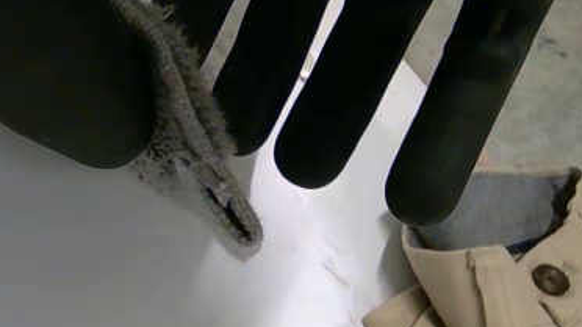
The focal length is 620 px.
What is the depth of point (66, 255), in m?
0.170
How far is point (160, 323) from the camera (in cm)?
18.4
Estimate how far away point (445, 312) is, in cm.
26.6
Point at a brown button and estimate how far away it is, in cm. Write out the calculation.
Pixel: (553, 280)
Opposite edges: (537, 266), (563, 293)
Span in pixels = √((563 - 537)² + (293 - 266)²) = 37 px
Actual span ≈ 1.7 cm
Distance from the camera = focal length · actual span / span in pixels = 620 · 1.7 / 37 = 28.5 cm
